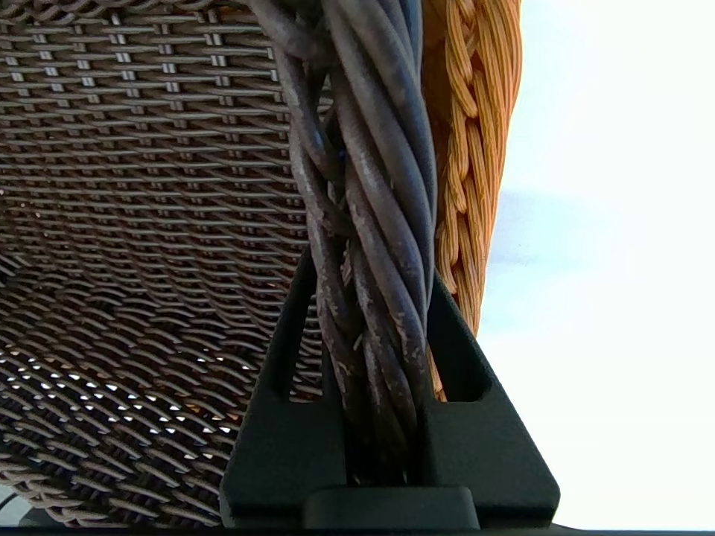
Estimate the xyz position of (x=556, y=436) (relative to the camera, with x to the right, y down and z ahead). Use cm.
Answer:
(12.9, 11.1, 32.6)

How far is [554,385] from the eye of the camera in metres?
0.312

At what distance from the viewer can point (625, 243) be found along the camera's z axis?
10.40 inches

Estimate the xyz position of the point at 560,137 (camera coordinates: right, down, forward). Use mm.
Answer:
(101, -66, 252)

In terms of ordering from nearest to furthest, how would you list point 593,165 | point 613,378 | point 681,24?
point 681,24 → point 593,165 → point 613,378

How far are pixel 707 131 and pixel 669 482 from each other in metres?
0.215

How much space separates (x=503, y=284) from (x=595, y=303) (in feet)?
0.163

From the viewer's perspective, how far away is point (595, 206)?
261 mm

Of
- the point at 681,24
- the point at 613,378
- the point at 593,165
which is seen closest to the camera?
the point at 681,24

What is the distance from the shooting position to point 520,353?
1.018 ft

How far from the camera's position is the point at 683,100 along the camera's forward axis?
231 mm

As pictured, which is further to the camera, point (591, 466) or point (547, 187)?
point (591, 466)

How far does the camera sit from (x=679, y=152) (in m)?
0.240

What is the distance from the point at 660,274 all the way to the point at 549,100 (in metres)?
0.109

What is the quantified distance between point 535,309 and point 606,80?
128 millimetres

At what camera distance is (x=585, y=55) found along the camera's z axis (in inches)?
9.18

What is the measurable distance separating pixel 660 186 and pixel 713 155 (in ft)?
0.076

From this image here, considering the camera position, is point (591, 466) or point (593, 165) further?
point (591, 466)

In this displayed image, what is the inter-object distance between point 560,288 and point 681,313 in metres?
0.060

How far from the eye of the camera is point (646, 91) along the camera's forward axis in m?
0.233

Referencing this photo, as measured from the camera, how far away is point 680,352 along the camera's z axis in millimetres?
280

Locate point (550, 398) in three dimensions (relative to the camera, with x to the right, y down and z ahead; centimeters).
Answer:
(12.1, 8.3, 31.7)

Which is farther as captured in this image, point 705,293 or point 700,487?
point 700,487
